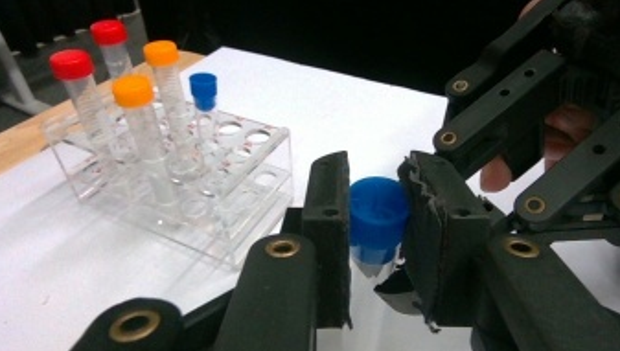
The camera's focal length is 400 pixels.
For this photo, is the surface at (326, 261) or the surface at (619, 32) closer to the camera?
the surface at (326, 261)
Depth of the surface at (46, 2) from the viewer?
The depth is 201.6 centimetres.
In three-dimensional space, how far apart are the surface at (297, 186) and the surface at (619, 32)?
They're about 26.4 centimetres apart.
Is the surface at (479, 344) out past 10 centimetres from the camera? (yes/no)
no
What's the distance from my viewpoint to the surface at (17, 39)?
It's roughly 194.7 centimetres from the lens.
